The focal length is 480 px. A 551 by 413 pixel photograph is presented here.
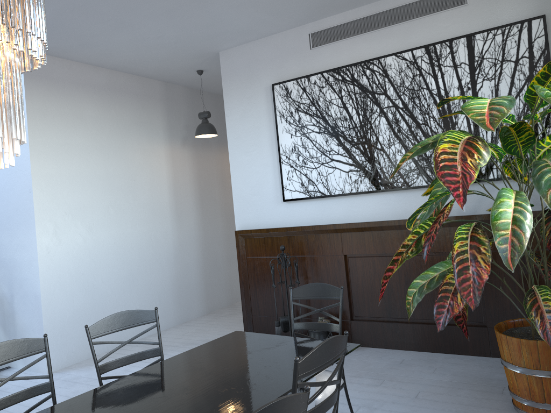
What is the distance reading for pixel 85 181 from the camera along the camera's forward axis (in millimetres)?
5375

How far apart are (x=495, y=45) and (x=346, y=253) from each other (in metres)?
2.29

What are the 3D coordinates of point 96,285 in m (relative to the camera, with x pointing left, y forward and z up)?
(2.01, 5.35, -1.10)

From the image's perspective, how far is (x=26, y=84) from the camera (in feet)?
16.0

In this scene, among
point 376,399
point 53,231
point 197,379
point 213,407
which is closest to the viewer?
point 213,407

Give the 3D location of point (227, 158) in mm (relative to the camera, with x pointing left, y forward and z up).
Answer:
(764, 7647, 457)

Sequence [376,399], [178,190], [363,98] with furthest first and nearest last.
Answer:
1. [178,190]
2. [363,98]
3. [376,399]

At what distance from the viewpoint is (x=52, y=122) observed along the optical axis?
5.10 m

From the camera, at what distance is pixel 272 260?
190 inches

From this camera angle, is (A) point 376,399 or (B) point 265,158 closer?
(A) point 376,399

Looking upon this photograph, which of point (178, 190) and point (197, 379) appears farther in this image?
point (178, 190)

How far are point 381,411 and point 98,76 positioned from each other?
15.4ft

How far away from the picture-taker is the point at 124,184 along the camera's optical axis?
5.84 m

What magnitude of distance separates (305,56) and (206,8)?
1.16 m

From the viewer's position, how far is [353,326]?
4715 millimetres

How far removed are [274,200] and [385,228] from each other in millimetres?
1294

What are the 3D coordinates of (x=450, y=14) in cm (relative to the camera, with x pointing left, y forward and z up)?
(-154, 420, 153)

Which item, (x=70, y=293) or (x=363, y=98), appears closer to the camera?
(x=363, y=98)

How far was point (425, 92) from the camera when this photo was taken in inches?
169

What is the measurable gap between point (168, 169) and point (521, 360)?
483cm

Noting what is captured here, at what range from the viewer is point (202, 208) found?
7.01 m

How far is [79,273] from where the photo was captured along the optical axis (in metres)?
5.19

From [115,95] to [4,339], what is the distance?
3.02m
